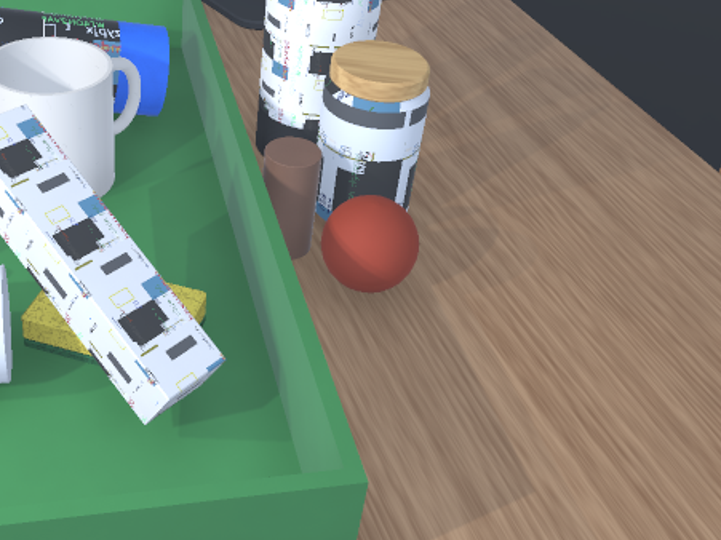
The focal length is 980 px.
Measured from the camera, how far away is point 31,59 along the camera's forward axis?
0.713 meters

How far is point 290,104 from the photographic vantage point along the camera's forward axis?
756 mm

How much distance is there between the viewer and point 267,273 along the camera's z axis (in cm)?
60.1

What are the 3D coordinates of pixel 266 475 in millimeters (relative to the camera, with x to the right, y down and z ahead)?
(-53, 113, 542)

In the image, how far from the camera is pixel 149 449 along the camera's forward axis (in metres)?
0.543

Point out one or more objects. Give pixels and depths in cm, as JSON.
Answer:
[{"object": "mug", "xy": [69, 111], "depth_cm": 65.7}, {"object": "cylinder", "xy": [293, 189], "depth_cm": 65.9}]

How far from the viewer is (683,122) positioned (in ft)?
8.911

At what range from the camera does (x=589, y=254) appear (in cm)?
75.2

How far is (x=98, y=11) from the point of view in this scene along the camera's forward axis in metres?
0.884

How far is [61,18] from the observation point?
0.755 metres

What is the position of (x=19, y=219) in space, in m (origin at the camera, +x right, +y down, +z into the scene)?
(-0.189, -0.028, 0.526)
